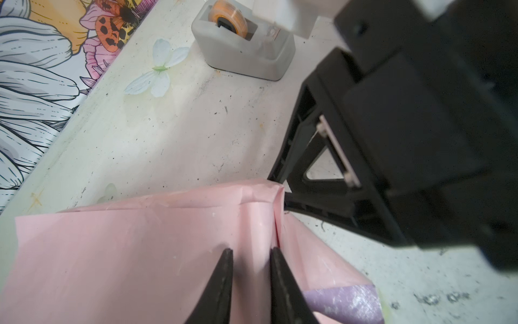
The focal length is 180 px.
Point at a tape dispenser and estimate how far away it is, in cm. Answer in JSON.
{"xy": [245, 46], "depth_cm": 20.3}
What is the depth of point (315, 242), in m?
0.154
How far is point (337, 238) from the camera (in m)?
0.152
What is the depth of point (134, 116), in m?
0.266
